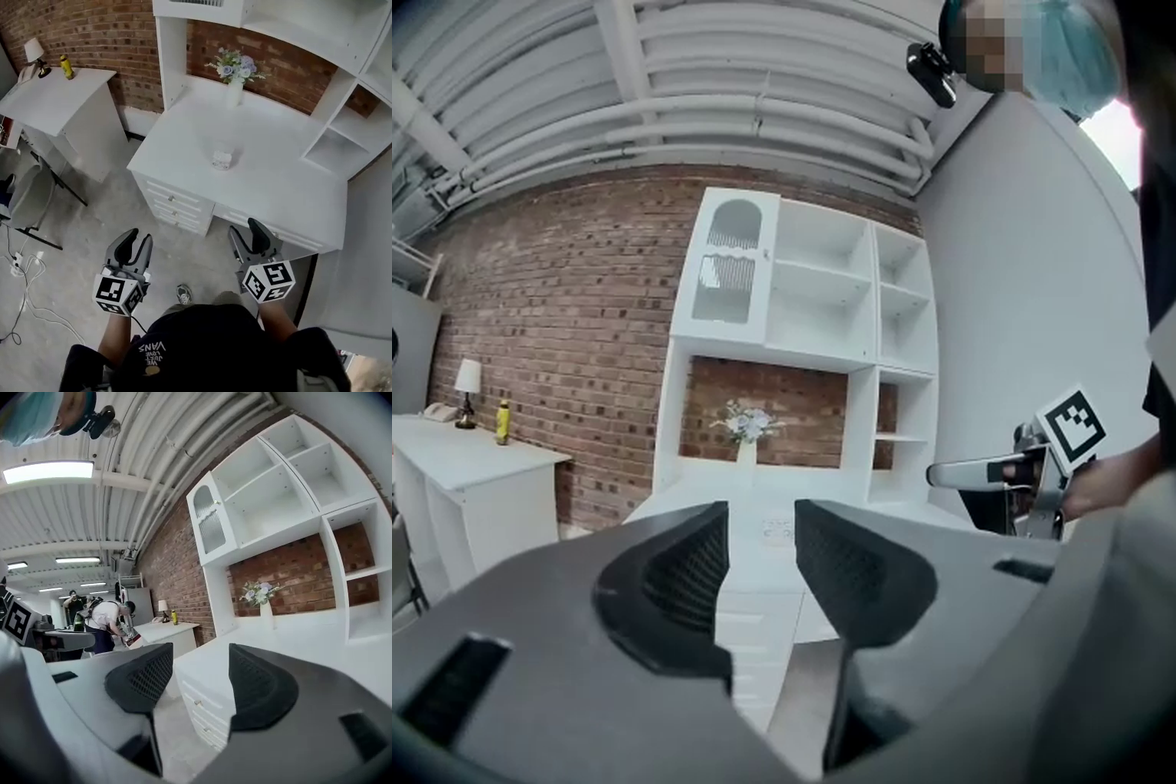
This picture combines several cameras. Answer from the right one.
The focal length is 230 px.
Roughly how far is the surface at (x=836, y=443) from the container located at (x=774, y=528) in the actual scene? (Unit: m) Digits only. 0.664
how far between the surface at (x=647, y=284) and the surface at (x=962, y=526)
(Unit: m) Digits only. 1.609
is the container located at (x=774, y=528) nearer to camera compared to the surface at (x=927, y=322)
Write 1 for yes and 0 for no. 1
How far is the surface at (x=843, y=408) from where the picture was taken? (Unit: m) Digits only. 1.094
